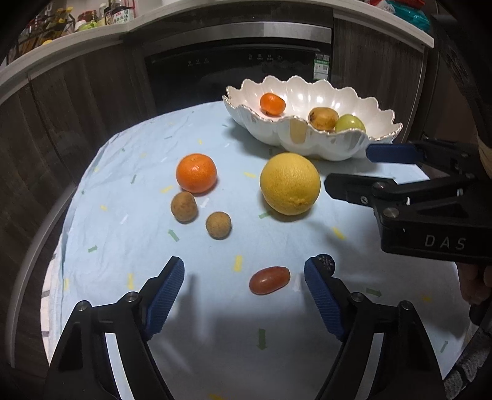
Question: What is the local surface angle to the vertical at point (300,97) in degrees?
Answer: 47

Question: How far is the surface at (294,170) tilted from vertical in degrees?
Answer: 74

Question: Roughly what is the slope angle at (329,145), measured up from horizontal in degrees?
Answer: 66

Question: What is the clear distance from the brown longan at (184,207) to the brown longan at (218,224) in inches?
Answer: 0.8

